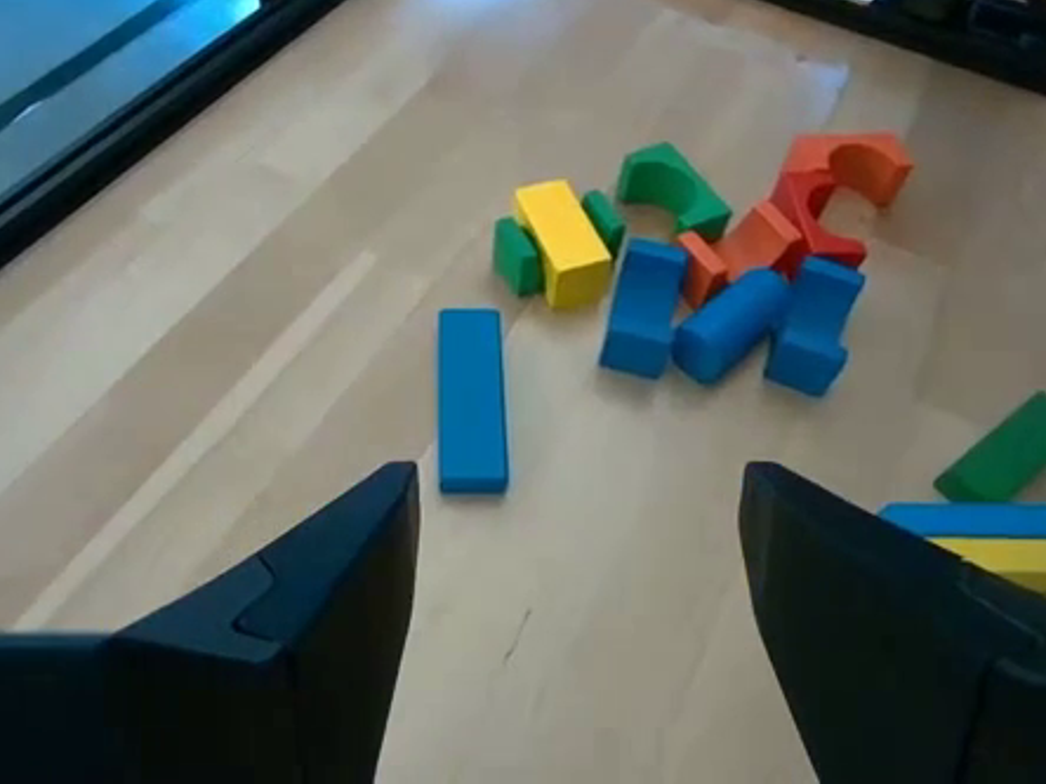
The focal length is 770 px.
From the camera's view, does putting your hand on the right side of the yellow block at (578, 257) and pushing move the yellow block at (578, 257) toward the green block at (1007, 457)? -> no
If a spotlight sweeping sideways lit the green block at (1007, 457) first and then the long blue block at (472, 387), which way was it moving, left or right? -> left
